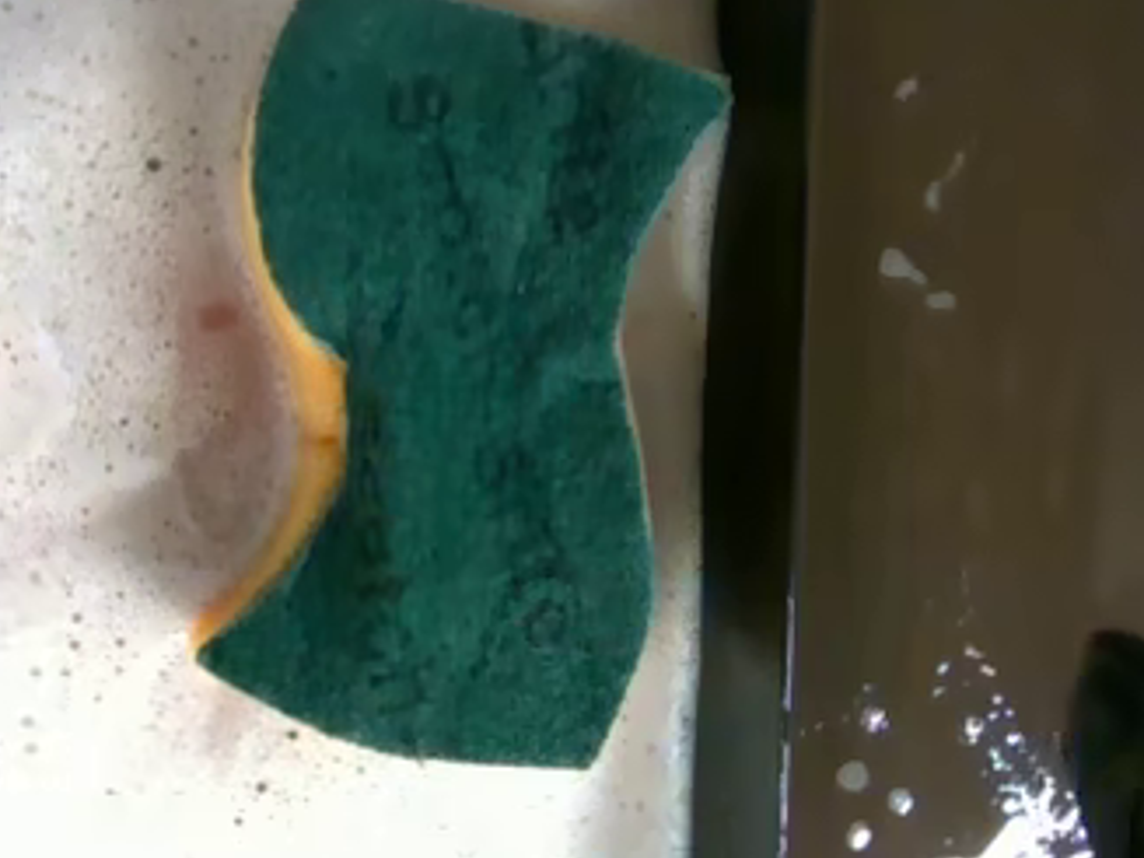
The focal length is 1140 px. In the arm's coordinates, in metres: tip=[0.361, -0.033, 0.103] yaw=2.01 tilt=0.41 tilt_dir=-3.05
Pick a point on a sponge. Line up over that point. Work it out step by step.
Sponge: at (442, 369)
Going straight down, the gripper lands at: (431, 481)
Offset right in the image: about 0.002 m
Offset up in the image: about 0.018 m
Image right, in the arm's axes = (cos(yaw), sin(yaw)) = (cos(2.01), sin(2.01)) = (-0.425, 0.905)
Image up, in the arm's axes = (-sin(yaw), cos(yaw)) = (-0.905, -0.425)
Move = offset right * image right + offset up * image up = 0.002 * (-0.425, 0.905) + 0.018 * (-0.905, -0.425) = (-0.017, -0.006) m
New position = tip + move = (0.361, -0.033) + (-0.017, -0.006) = (0.344, -0.039) m
Length of the move = sqrt((-0.017)^2 + (-0.006)^2) = 0.018 m
Lined up before moving (within 0.02 m)? 0.018 < 0.02, so yes
